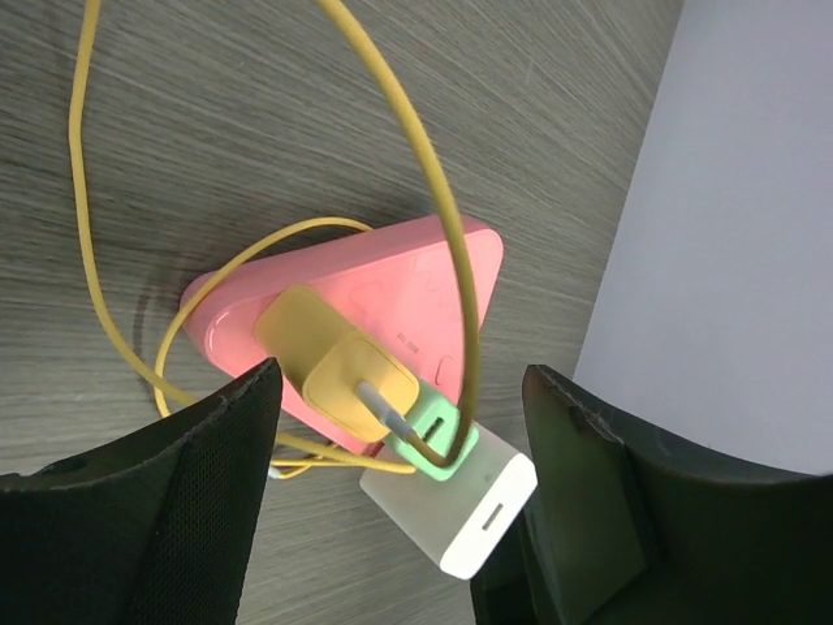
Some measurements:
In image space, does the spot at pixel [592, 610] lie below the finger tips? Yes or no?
Yes.
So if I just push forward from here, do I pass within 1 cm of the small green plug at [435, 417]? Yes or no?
No.
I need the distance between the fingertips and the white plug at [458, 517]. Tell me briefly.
Distance is 7.4 cm.
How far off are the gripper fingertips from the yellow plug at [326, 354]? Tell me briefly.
Approximately 2.4 cm.
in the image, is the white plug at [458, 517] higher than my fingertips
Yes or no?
No.
